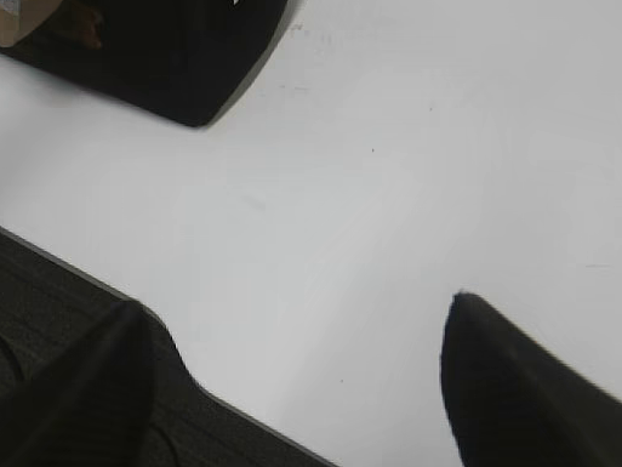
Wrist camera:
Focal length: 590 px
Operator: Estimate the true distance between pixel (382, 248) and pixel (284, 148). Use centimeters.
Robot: approx 8.2 centimeters
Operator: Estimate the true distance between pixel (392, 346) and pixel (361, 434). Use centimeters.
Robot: approx 4.4 centimeters
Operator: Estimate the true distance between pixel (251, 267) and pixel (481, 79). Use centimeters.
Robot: approx 18.7 centimeters
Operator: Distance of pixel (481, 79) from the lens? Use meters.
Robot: The camera is 0.369 meters from pixel (481, 79).
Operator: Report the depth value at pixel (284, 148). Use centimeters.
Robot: It's about 34.3 centimeters away.
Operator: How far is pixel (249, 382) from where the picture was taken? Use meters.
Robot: 0.286 meters, roughly.
